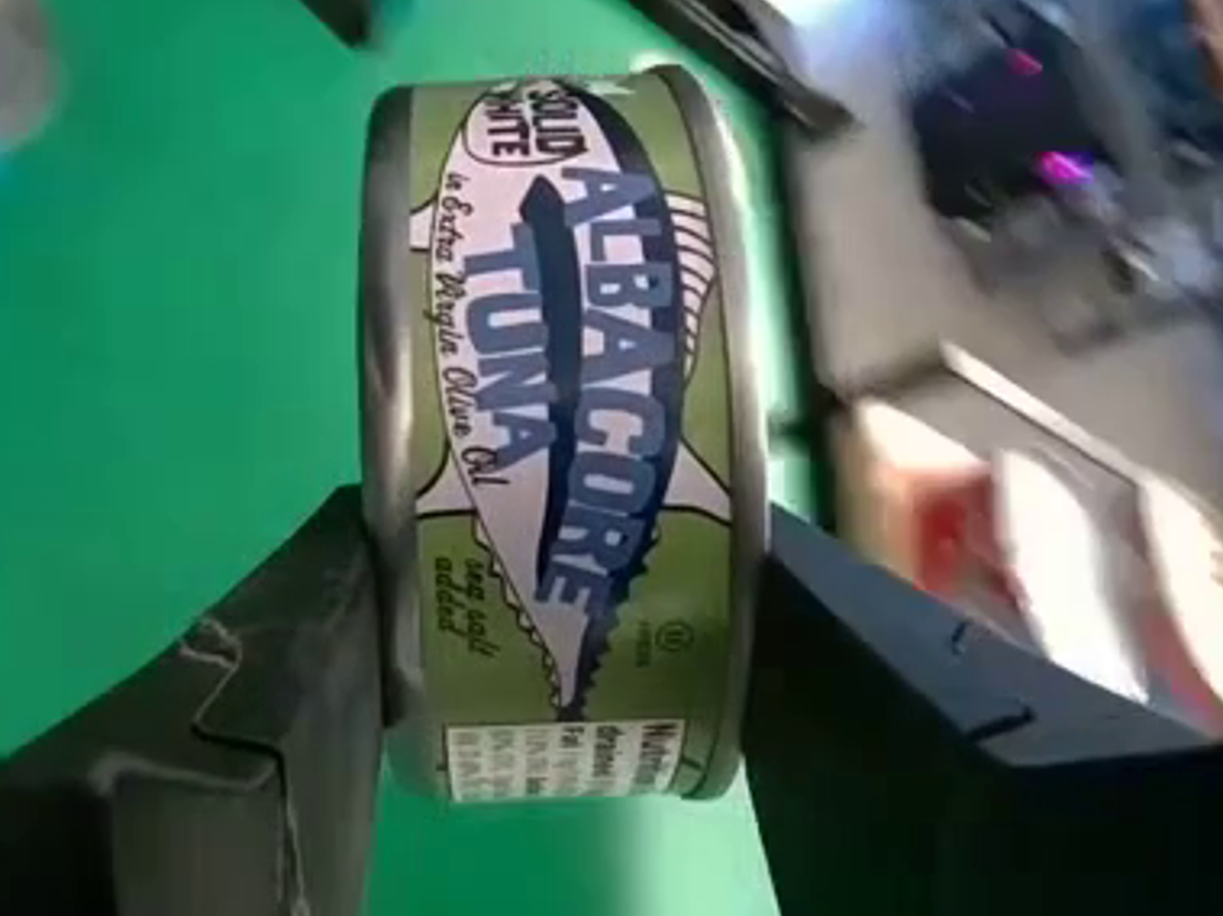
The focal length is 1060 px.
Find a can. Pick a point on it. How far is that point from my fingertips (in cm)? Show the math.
Where the fingertips would meet: pixel (572, 543), depth ~ 10.9 cm
Can: pixel (563, 453), depth ~ 8.8 cm
Ahead = object depth - fingertip depth = 8.8 - 10.9 = -2.1 cm
Right of the fingertips ~ -0.3 cm
Down from the fingertips ~ -1.1 cm
Total distance = sqrt(ahead**2 + right**2 + down**2) = sqrt((-2.1)**2 + (-0.3)**2 + (-1.1)**2) = 2.4 cm
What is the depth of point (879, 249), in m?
2.778
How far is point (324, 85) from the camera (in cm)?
44.8
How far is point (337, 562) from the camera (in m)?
0.086
